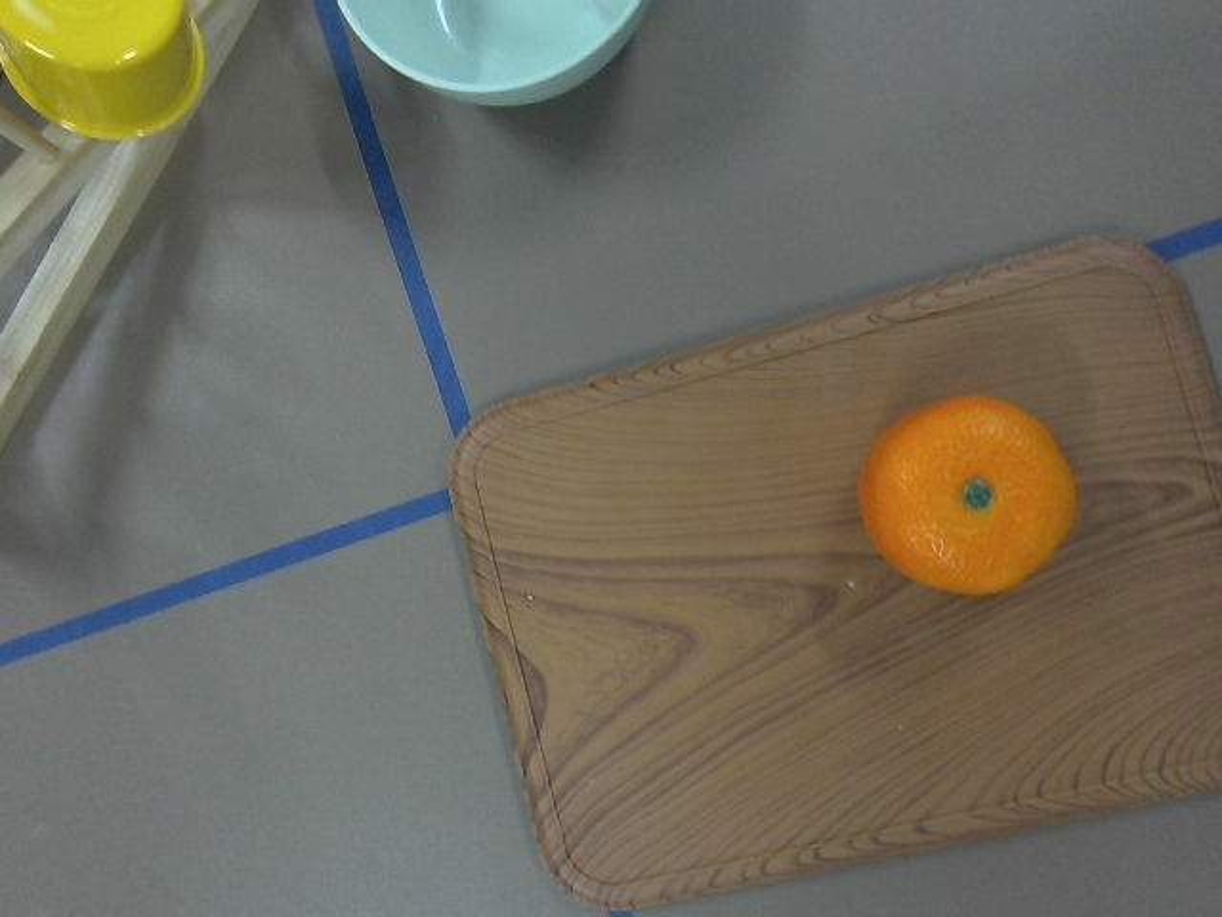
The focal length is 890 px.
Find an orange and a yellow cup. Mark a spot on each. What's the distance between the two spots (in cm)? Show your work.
Orange: pixel (965, 488), depth ≈ 29.4 cm
Yellow cup: pixel (107, 67), depth ≈ 31.2 cm
Difference across the image ≈ 33.0 cm
Depth difference = 31.2 − 29.4 = 1.8 cm
Straight-line distance = √(difference across the image² + depth difference²) = √(33.0² + 1.8²) = 33.0 cm
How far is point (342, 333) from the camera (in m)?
0.39
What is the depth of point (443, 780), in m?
0.38
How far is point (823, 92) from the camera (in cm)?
37.1
